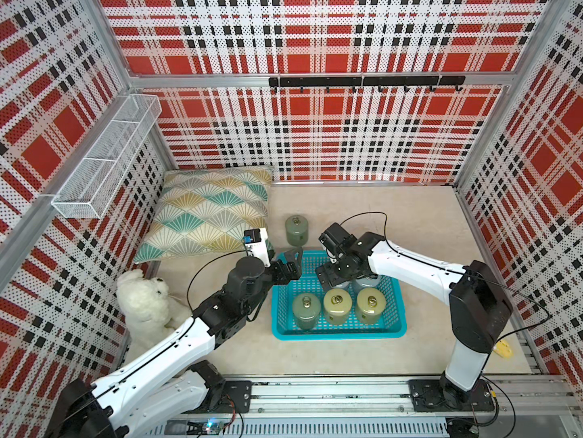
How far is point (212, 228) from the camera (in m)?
0.913
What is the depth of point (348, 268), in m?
0.655
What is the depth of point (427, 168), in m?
1.232
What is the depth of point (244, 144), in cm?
115.2
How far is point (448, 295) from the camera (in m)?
0.471
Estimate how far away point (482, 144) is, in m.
1.086
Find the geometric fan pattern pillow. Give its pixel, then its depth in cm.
(201, 212), 93.4 cm
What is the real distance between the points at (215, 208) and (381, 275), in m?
0.571
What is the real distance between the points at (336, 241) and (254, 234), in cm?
19.0
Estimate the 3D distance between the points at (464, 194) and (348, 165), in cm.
51.1
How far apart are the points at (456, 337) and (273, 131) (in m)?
0.876
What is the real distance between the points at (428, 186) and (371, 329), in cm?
67.1
